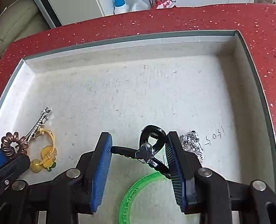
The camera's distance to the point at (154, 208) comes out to 0.134 m.
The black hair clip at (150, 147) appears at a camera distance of 0.121 m.
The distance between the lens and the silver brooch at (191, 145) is 0.140 m.
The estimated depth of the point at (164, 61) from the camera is 0.204 m.
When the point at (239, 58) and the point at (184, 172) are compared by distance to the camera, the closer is the point at (184, 172).
